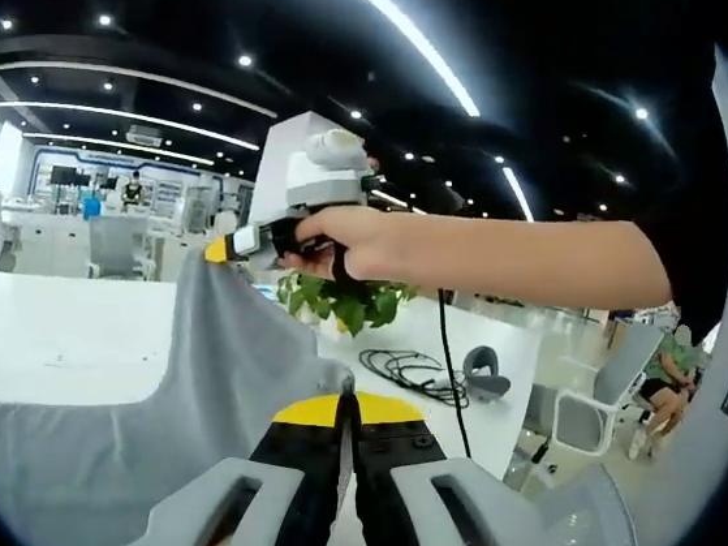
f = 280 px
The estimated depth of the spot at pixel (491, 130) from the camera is 3.06 metres.
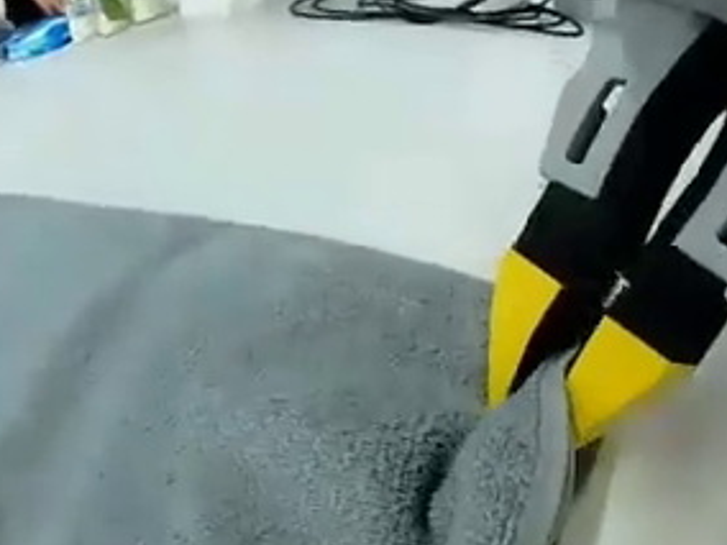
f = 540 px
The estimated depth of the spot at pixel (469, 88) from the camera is 0.36 metres.
